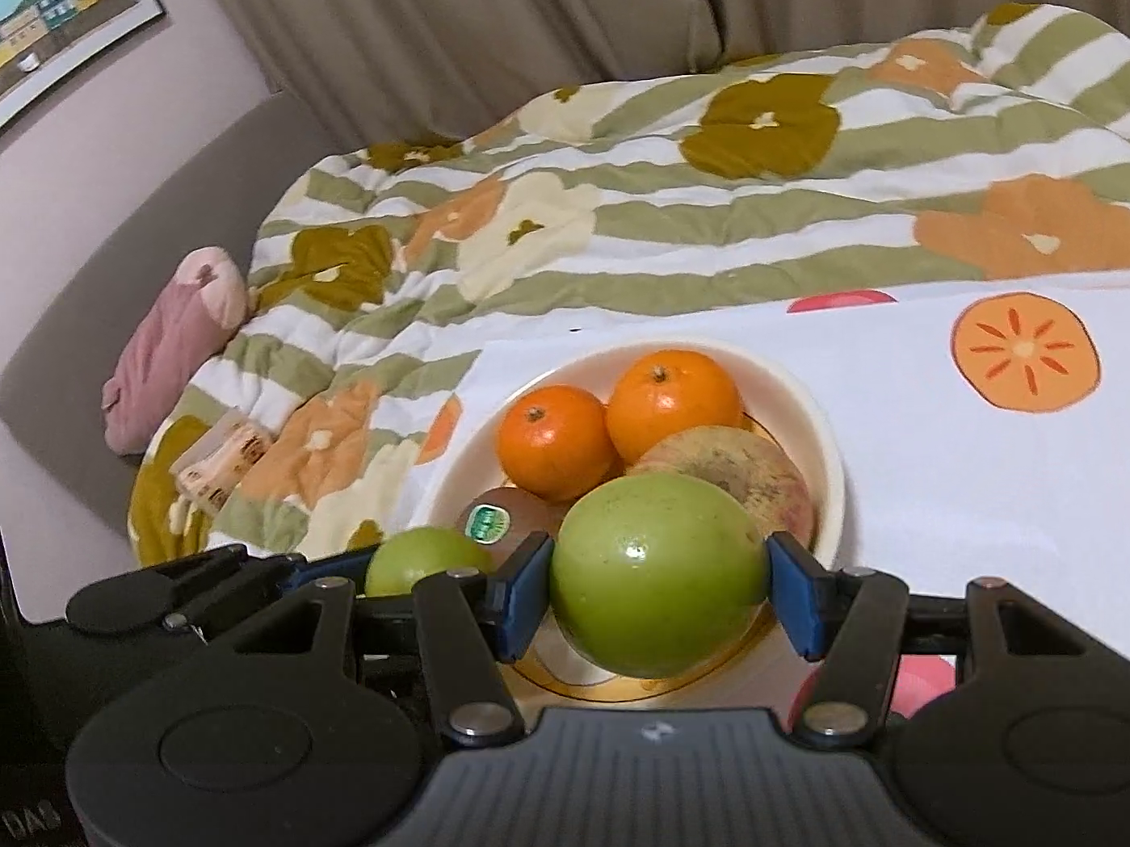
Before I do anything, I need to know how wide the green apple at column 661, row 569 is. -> 1.9in
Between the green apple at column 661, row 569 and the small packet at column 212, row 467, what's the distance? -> 32.5in
